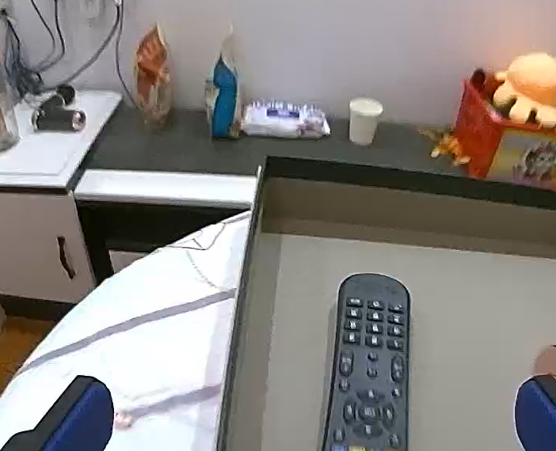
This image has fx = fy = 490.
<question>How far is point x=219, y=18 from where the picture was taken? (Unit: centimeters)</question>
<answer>Its depth is about 103.5 centimeters.</answer>
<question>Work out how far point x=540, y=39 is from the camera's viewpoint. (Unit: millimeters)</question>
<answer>1011 millimeters, roughly.</answer>
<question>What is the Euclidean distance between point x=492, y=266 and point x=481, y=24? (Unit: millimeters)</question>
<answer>Around 887 millimeters, point to point.</answer>
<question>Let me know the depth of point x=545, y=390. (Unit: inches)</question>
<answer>It's about 3.6 inches away.</answer>
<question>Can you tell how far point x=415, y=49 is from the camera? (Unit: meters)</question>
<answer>It's 1.062 meters away.</answer>
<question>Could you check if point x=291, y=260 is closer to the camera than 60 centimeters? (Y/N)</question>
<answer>Y</answer>
